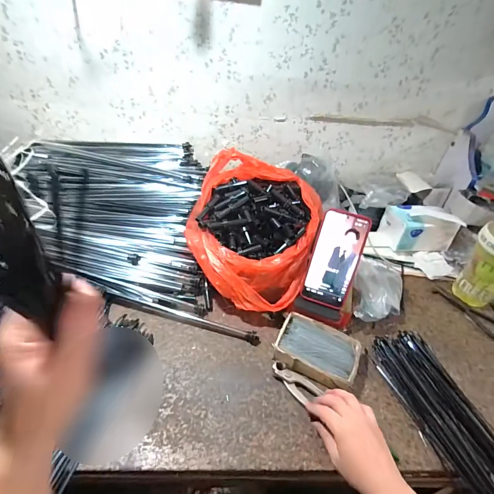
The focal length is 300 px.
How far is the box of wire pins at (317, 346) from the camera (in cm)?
50.9
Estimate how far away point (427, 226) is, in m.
0.691
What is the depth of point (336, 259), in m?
0.515
